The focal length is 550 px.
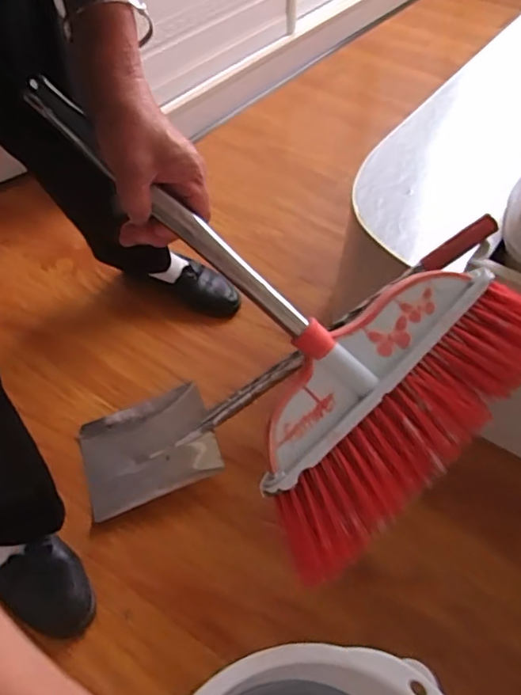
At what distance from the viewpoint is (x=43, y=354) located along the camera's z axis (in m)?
0.948

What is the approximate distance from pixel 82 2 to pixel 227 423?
0.605m

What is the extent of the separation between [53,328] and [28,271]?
0.157m

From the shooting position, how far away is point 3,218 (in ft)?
3.806

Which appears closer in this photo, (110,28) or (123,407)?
(110,28)

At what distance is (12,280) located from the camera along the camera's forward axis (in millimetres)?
1041

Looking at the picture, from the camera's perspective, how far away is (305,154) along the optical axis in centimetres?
152.5

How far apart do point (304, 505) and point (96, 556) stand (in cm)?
40.0

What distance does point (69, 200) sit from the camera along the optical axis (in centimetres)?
97.0

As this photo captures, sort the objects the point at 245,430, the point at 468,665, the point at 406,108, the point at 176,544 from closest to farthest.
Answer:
the point at 468,665
the point at 176,544
the point at 245,430
the point at 406,108

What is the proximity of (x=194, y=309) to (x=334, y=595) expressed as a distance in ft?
1.730

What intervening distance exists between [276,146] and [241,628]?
125.9 centimetres

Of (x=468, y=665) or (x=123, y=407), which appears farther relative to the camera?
(x=123, y=407)

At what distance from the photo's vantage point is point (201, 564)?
733 mm

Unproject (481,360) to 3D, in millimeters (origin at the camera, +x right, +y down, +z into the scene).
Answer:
(191, 11, 479)

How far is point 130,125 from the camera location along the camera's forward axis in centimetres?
37.9

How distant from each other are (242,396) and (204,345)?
0.619 ft

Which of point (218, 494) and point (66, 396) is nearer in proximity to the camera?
point (218, 494)

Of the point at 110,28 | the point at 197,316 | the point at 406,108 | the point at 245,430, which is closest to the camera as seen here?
the point at 110,28

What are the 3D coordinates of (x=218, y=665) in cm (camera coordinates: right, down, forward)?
(-5.0, 37.4, 65.2)

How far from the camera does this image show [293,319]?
0.443m

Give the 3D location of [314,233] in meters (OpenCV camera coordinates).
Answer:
(0.134, -0.282, 1.372)

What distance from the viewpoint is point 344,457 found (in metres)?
0.454
